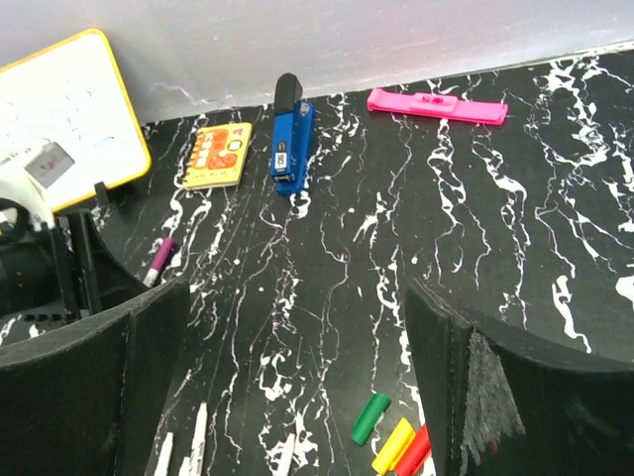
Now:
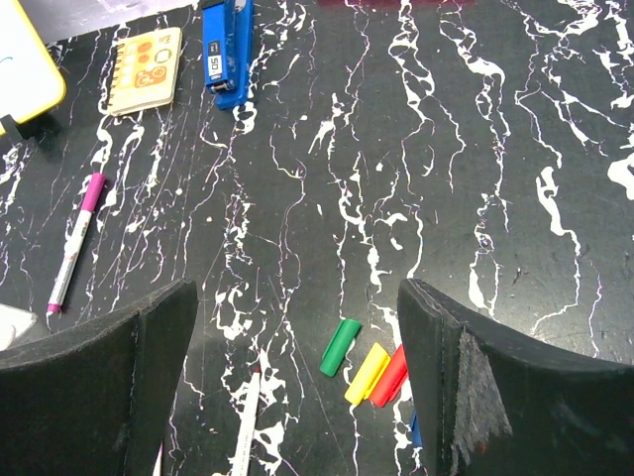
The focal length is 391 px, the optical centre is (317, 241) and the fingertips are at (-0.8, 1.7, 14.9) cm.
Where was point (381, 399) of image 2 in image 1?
[405, 471]
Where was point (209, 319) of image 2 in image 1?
[253, 379]
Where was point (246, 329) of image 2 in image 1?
[285, 392]
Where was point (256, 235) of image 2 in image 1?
[301, 308]
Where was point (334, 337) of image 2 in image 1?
[366, 408]
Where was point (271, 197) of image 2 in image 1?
[318, 276]
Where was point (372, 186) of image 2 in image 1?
[407, 276]
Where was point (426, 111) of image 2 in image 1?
[457, 216]
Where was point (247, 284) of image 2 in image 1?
[290, 351]
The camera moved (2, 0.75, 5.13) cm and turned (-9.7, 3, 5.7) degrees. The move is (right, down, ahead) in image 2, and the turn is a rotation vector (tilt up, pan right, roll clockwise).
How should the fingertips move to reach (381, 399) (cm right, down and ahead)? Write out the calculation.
Match in image 1: (405, 471)
Lens distortion: small, but the point shifts too little to triangulate reliably
Depth by eye ≈ 25.0 cm
Right of the camera = (x - centre x) · depth / focal length = (381 - 317) · 25.0 / 391 = 4.1 cm
Down from the camera = (y - centre y) · depth / focal length = (399 - 241) · 25.0 / 391 = 10.1 cm
From the fingertips = (right, down, depth) - fingertips = (4.1, 10.1, 25.0) - (-0.8, 1.7, 14.9) = (4.9, 8.4, 10.1) cm
Would the fingertips close on that exact spot? no
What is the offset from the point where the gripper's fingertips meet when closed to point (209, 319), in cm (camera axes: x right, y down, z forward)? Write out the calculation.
Match in image 1: (253, 379)
Lens distortion: small
Without the rotation = (253, 379) rotated by (9.7, -3, -5.7) degrees = (245, 315)
Shift in x = 245 - 209 = 36 px
Pixels from centre = 245 - 317 = -72 px
Depth = (focal length · move right - pixels from centre · move ahead) / shift = (391 · 2 - (-72) · 5.13) / 36 = (782 - (-369.36)) / 36 = 1151.36 / 36 = 32.0 cm
Right of the camera = (x - centre x) · depth / focal length = (209 - 317) · 32.0 / 391 = -8.8 cm
Down from the camera = (y - centre y) · depth / focal length = (319 - 241) · 32.0 / 391 = 6.4 cm
From the fingertips = (right, down, depth) - fingertips = (-8.8, 6.4, 32.0) - (-0.8, 1.7, 14.9) = (-8.0, 4.7, 17.1) cm
Would the fingertips close on that exact spot? no
